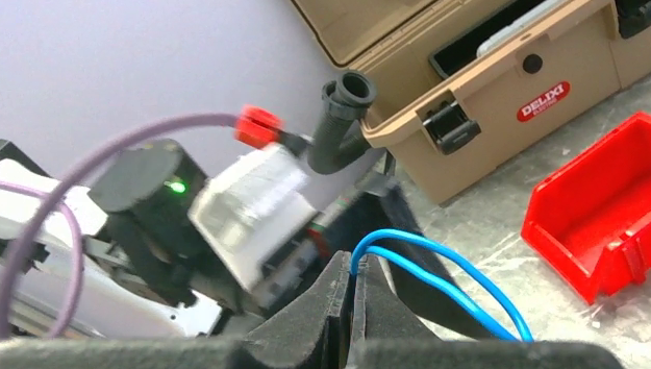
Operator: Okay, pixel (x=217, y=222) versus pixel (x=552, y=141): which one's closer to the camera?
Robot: Pixel (x=217, y=222).
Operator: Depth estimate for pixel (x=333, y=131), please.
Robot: 0.635 m.
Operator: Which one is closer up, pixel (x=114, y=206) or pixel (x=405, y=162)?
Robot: Pixel (x=114, y=206).
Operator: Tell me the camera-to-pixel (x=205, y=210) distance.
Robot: 0.210 m.
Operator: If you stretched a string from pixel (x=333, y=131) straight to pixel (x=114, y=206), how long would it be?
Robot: 0.409 m.
